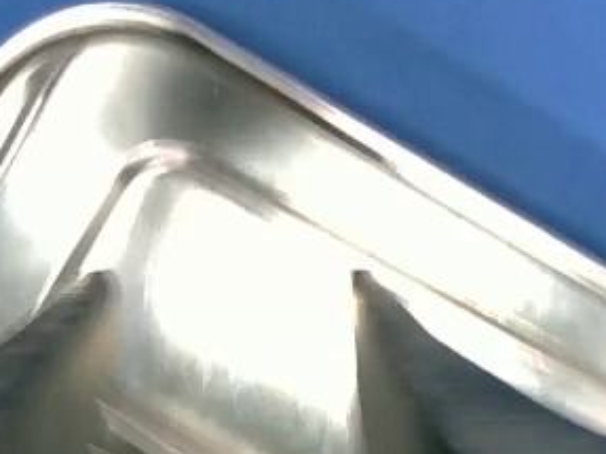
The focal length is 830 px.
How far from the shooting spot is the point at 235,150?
7.69 inches

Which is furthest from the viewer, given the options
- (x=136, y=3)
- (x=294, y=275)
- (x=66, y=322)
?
(x=294, y=275)

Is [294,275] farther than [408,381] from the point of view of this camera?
Yes

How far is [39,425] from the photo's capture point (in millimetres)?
98

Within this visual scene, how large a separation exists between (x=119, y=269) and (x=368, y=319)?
0.100m

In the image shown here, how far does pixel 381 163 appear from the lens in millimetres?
200

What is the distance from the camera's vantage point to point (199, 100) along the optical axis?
190 millimetres

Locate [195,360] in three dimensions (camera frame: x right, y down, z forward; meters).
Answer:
(-0.028, 0.034, 0.216)

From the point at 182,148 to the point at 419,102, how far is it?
5.7cm

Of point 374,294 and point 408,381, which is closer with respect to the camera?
point 408,381

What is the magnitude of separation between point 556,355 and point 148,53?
13.2cm

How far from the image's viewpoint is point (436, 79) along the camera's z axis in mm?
193

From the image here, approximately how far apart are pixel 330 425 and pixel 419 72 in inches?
3.84

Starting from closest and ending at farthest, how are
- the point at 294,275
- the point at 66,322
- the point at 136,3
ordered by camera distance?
the point at 66,322 < the point at 136,3 < the point at 294,275

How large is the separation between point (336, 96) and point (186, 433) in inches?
3.89

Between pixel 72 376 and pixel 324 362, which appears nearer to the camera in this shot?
pixel 72 376

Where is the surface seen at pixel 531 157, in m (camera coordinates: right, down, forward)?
(0.056, -0.017, 0.203)

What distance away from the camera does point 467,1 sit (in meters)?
0.186

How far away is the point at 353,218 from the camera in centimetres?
20.5

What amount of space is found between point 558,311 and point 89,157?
0.414ft

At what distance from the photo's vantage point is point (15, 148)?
0.625 feet

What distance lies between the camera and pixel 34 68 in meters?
0.183

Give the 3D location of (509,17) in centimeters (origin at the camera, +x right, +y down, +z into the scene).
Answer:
(4.8, -4.9, 18.9)
